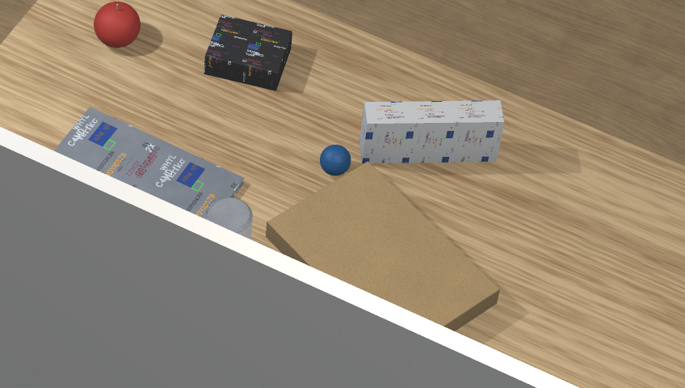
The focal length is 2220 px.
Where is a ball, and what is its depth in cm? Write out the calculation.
Position in the image: (335, 160)
Opposite edges: (320, 160), (350, 160)
Apparent size = 350 - 320 = 30 px
Physical size ~ 3.9 cm
Depth = focal length * physical size / apparent size = 2220 * 3.9 / 30 = 288.6 cm
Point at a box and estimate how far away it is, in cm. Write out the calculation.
Position in the image: (430, 131)
Opposite edges: (360, 132), (501, 131)
Apparent size = sqrt((501 - 360)**2 + (132 - 131)**2) = 141 px
Physical size ~ 17.9 cm
Depth = focal length * physical size / apparent size = 2220 * 17.9 / 141 = 281.8 cm
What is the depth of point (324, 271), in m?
2.698
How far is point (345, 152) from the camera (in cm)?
281.1
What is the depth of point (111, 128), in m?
2.840
